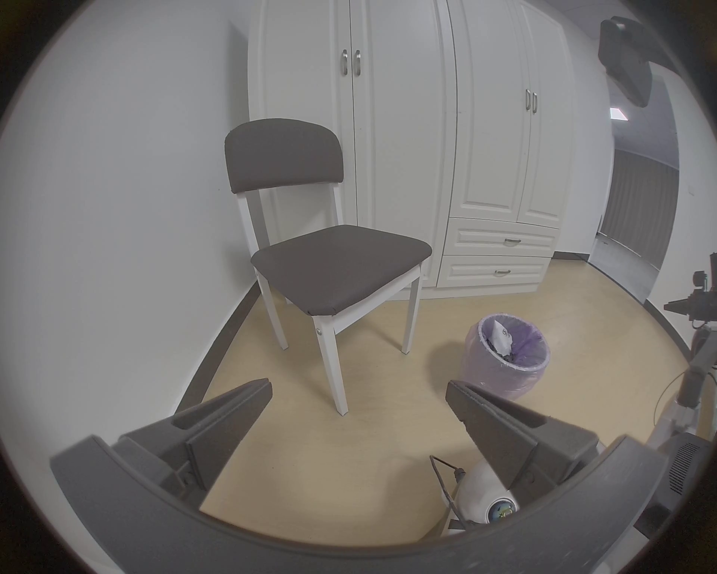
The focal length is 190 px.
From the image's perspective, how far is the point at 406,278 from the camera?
0.48 meters

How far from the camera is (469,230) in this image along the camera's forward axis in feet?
2.62

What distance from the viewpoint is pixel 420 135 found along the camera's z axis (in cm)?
59.4

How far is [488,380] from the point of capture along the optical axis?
0.42m

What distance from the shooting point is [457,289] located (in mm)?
993

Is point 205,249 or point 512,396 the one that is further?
point 205,249

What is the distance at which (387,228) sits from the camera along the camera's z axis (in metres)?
0.80

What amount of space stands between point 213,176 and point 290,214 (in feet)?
1.30

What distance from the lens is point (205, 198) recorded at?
0.61 metres

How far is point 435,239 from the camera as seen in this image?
0.83m

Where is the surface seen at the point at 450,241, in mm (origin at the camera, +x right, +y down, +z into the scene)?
(430, -217, 831)

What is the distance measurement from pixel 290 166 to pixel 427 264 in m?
0.71

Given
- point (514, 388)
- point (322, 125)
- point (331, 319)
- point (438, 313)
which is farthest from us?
point (438, 313)

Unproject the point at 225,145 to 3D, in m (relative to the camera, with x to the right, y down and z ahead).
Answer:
(-0.340, -0.367, 0.365)

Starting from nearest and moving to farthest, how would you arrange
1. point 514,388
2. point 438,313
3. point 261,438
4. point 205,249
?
point 514,388, point 261,438, point 205,249, point 438,313

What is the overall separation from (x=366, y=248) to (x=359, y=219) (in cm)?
35.7

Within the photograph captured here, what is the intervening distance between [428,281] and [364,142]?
0.69 metres

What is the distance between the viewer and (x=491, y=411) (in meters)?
0.06

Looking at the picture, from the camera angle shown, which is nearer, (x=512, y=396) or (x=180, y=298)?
(x=512, y=396)

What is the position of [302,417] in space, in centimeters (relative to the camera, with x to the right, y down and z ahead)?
(-17.1, 40.1, 51.7)

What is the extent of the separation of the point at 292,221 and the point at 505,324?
34.65 inches

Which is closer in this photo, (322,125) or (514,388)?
(514,388)

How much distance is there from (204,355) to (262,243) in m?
0.60
